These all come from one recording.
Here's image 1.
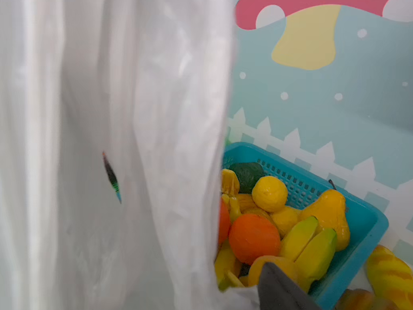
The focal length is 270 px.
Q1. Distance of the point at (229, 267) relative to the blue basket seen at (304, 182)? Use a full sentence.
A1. The segment joining the blue basket seen at (304, 182) and the point at (229, 267) has a length of 21.3 cm.

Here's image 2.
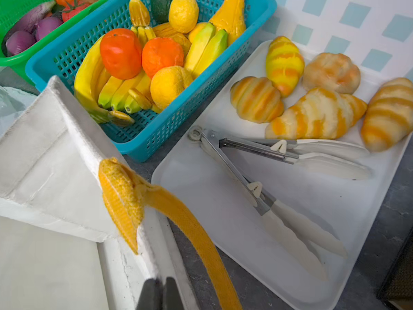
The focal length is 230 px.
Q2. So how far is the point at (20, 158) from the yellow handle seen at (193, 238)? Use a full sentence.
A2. The yellow handle seen at (193, 238) lies at a distance from the point at (20, 158) of about 14.8 cm.

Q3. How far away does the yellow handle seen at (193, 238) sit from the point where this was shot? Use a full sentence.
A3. The range from the camera to the yellow handle seen at (193, 238) is 11.3 cm.

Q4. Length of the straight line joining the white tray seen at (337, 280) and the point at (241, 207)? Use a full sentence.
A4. Measured point to point, the white tray seen at (337, 280) and the point at (241, 207) are 13.0 cm apart.

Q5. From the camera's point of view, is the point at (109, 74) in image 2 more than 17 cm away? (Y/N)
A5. Y

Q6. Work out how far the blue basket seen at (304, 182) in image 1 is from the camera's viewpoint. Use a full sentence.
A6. The depth of the blue basket seen at (304, 182) in image 1 is 53.5 cm.

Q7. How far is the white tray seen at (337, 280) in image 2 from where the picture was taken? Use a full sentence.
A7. By my estimate, the white tray seen at (337, 280) in image 2 is 30.0 cm from the camera.

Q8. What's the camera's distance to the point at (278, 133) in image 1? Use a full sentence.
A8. In camera coordinates, the point at (278, 133) in image 1 has a depth of 59.7 cm.

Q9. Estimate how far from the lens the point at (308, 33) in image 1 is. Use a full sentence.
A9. The point at (308, 33) in image 1 lies at roughly 50.8 cm from the camera.

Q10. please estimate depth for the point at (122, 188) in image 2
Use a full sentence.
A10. The camera's distance to the point at (122, 188) in image 2 comes out to 9.3 cm.

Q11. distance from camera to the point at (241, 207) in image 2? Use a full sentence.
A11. The point at (241, 207) in image 2 has a depth from the camera of 34.2 cm.

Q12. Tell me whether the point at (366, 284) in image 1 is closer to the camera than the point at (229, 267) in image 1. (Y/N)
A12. N

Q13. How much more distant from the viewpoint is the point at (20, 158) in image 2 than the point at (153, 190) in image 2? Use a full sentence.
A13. The offset in depth of the point at (20, 158) in image 2 relative to the point at (153, 190) in image 2 is 5.1 cm.

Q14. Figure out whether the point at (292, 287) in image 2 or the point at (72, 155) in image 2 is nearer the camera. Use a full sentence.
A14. The nearer to the camera, of the point at (72, 155) in image 2 and the point at (292, 287) in image 2, is the point at (72, 155) in image 2.

